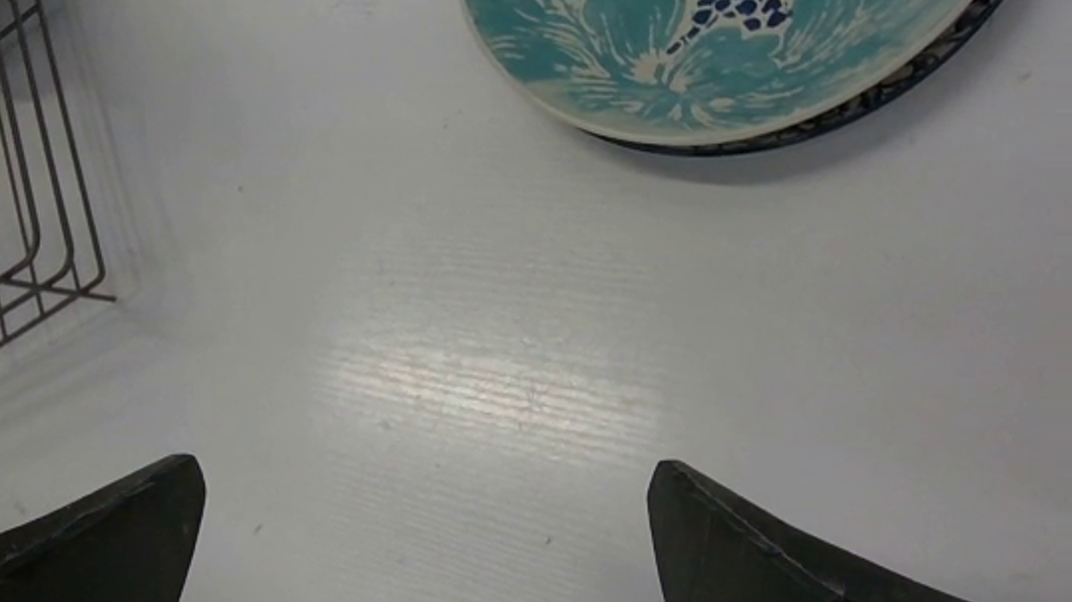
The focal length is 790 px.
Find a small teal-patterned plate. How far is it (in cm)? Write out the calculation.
Pixel: (662, 24)
Edges: (475, 26), (949, 26)
Size in pixels = 949 - 475 = 474 px
Real size ≈ 17.6 cm
Depth = focal length × real size / size in pixels = 790 × 17.6 / 474 = 29.3 cm
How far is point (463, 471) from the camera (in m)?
0.347
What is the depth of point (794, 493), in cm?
29.5
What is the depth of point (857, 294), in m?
0.298
